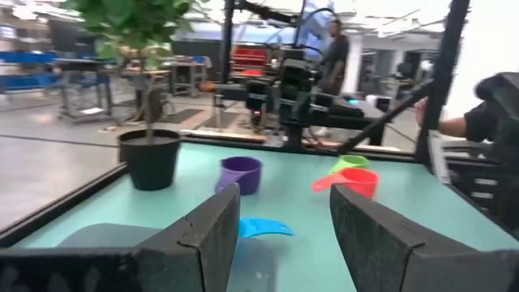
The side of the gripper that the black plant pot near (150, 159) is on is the left.
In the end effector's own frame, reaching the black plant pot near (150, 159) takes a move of 0.213 m left, 0.124 m down and 0.342 m forward.
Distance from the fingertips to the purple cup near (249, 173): 0.387 m.
